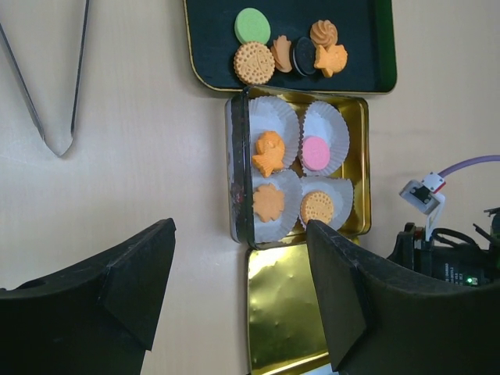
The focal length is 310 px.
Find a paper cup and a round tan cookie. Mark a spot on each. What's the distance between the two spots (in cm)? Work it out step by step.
Paper cup: at (323, 121), depth ~ 40.0 cm
Round tan cookie: at (316, 206), depth ~ 39.0 cm
Gap in the image plane ~ 11.1 cm
Depth gap = 40.0 - 39.0 = 1.0 cm
Distance = sqrt(gap in the image plane**2 + depth gap**2) = sqrt(11.1**2 + 1.0**2) = 11.1 cm
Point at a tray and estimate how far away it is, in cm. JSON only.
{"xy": [363, 21], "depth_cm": 44.4}
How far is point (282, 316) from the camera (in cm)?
39.0
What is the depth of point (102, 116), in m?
0.293
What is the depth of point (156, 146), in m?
0.317
